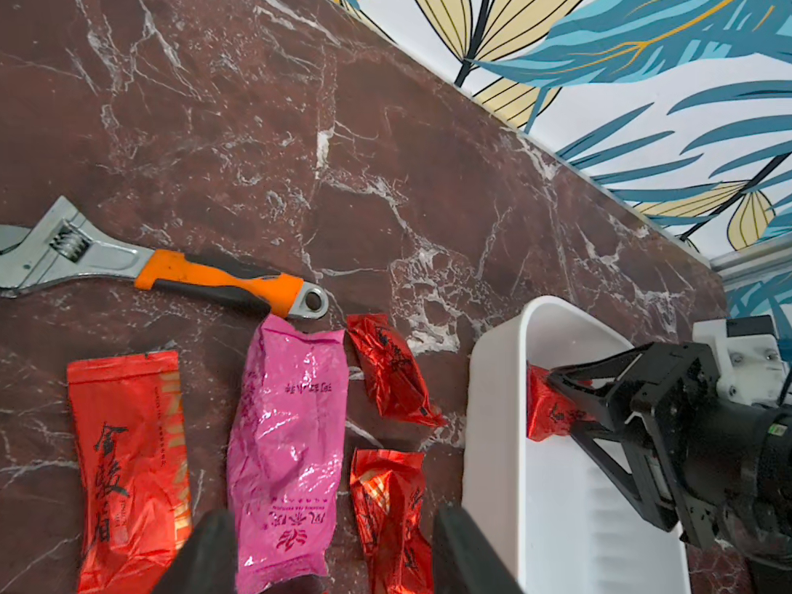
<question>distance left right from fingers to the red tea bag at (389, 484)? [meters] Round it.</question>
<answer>right by 0.04</answer>
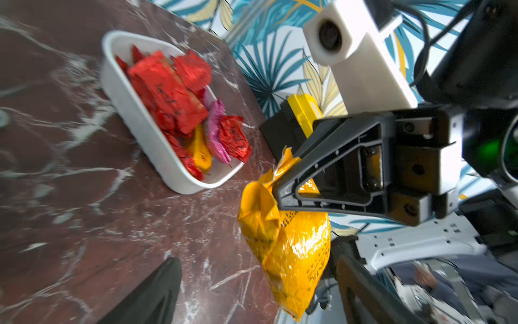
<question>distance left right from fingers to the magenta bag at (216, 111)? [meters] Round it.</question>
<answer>left by 0.07</answer>
